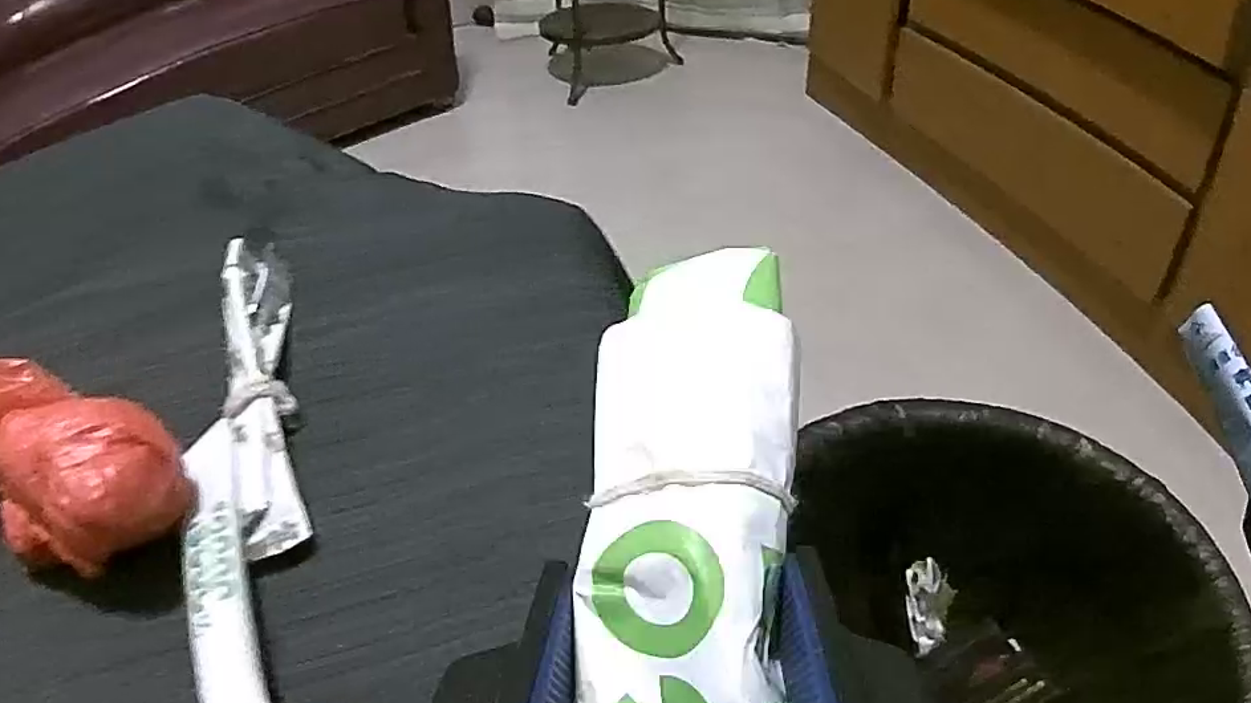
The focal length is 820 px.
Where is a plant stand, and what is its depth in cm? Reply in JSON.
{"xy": [581, 21], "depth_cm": 169.1}
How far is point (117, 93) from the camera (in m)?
1.171
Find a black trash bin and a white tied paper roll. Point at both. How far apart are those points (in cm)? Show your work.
Black trash bin: pixel (1067, 555), depth ≈ 34.0 cm
White tied paper roll: pixel (699, 374), depth ≈ 12.1 cm
Offset across the image ≈ 19.2 cm
Depth offset = 34.0 − 12.1 = 21.9 cm
Total distance = √(offset across the image² + depth offset²) = √(19.2² + 21.9²) = 29.1 cm
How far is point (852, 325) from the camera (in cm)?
113.5
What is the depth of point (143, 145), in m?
0.379
